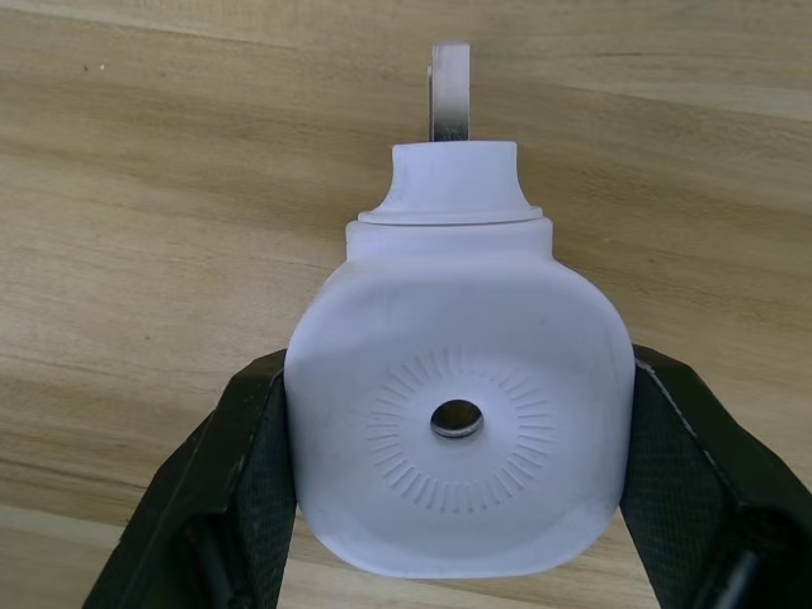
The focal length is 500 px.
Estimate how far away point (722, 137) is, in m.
0.105
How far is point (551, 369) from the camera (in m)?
0.076
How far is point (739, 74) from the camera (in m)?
0.102
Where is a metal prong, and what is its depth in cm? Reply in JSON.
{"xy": [449, 70], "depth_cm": 8.6}
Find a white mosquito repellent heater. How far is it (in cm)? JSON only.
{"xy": [461, 368], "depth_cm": 7.7}
